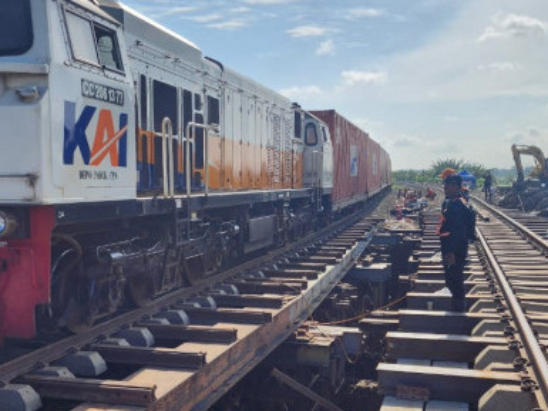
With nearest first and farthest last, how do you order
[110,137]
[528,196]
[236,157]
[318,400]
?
[110,137] < [318,400] < [236,157] < [528,196]

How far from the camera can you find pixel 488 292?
8.71 metres

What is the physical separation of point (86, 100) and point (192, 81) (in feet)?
11.6

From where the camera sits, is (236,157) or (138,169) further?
(236,157)

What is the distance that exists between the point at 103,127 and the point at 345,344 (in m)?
4.11

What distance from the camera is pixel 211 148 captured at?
32.1 ft

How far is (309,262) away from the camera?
12665 mm

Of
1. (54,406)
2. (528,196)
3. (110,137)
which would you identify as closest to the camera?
(54,406)

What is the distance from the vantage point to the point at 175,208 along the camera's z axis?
26.5ft

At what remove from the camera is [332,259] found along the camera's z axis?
505 inches

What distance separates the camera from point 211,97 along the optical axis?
998 cm

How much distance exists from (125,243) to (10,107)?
7.63 feet

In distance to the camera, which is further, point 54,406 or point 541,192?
point 541,192

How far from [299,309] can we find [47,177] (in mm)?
4369

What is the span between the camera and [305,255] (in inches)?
537

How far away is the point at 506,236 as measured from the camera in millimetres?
16856

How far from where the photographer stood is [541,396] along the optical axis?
4.67 metres

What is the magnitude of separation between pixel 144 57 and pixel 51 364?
373cm

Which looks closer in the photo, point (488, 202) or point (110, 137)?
point (110, 137)

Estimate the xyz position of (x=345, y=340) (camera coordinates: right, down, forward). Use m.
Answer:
(0.89, 1.70, 8.29)

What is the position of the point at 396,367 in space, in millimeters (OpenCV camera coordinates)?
(997, 1324, 5381)

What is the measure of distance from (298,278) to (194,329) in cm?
443

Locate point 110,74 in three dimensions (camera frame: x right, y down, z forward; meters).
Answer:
(-1.55, -1.23, 6.33)
